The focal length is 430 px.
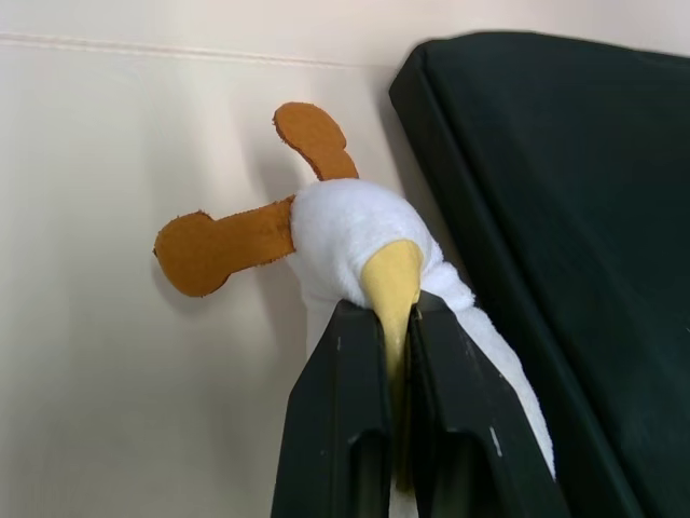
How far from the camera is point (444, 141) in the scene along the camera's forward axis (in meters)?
0.15

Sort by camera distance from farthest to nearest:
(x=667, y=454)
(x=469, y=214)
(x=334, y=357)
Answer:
(x=469, y=214) → (x=667, y=454) → (x=334, y=357)

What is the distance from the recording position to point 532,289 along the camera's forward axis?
0.12 m

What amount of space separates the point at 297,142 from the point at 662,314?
114mm

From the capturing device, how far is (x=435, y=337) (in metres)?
0.07

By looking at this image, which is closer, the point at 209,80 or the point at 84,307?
the point at 84,307

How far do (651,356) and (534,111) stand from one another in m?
0.09

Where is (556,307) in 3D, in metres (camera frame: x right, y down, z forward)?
(0.057, 0.013, 0.114)

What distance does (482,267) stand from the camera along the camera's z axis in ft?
0.43

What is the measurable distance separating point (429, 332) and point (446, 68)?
0.410ft

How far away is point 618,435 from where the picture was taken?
0.10 meters

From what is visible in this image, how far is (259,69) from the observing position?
0.18m

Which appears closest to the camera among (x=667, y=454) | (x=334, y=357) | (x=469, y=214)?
(x=334, y=357)

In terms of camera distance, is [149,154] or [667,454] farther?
[149,154]

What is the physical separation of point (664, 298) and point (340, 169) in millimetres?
100

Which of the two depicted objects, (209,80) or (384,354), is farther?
(209,80)

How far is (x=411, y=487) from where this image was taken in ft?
0.24

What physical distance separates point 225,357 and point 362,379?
2.58 inches

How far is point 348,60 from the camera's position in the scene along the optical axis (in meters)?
0.19

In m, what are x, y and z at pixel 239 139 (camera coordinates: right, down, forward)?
(-0.039, -0.044, 0.159)

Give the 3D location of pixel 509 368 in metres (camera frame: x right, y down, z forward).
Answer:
(0.036, 0.024, 0.092)

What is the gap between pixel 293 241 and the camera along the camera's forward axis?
10.5 cm
